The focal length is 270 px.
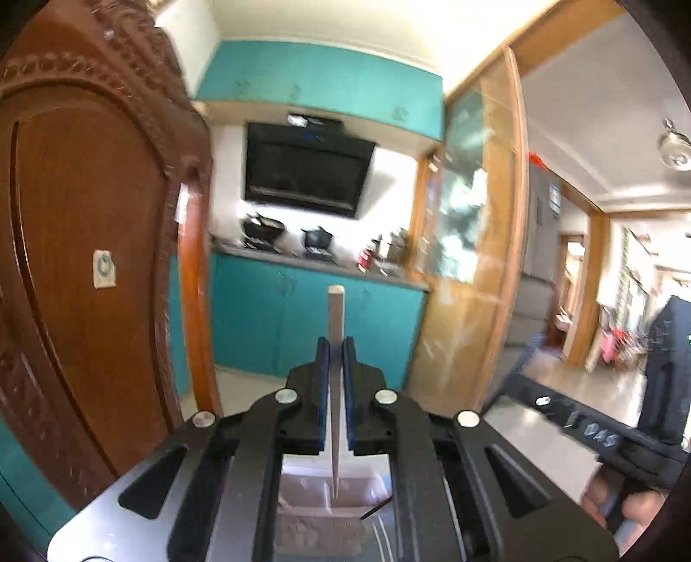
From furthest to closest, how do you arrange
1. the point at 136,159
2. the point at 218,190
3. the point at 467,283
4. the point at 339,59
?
the point at 218,190 > the point at 339,59 > the point at 467,283 > the point at 136,159

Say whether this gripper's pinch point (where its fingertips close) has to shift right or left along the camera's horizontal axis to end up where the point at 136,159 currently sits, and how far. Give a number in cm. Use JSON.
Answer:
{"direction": "left", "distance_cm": 14.6}

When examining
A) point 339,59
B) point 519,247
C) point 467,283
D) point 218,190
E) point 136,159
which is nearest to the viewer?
point 136,159

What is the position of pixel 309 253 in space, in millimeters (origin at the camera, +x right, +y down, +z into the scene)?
(-160, -170, 1734)

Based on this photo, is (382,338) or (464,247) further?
(382,338)

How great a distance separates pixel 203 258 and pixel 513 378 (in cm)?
33.3

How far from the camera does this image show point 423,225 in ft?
6.163

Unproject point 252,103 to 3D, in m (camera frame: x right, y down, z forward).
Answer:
(-0.562, -1.205, 1.471)

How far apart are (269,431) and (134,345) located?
0.504 ft

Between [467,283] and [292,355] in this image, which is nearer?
[467,283]

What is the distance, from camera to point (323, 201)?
1.905m

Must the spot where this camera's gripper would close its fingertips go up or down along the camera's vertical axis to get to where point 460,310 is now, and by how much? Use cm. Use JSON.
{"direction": "down", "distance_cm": 11.9}

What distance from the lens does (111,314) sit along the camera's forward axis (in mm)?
124

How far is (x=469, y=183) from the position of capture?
49.78 inches

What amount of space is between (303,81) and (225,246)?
4.065ft

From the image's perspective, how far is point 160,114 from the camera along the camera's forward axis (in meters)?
0.153

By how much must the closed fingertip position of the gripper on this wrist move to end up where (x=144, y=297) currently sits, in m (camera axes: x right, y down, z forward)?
(-0.148, -0.021, 0.038)

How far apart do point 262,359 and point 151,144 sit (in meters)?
1.540

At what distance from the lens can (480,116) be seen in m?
1.121

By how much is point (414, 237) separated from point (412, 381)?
1.090 metres

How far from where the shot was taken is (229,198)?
6.230 feet

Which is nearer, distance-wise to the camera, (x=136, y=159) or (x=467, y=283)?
(x=136, y=159)

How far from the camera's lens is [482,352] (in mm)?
954

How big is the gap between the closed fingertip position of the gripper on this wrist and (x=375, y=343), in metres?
1.523

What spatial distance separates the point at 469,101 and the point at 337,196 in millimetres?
1174

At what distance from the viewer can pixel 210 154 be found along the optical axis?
281mm

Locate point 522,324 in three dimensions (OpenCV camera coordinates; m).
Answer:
(1.328, 0.320, 1.503)
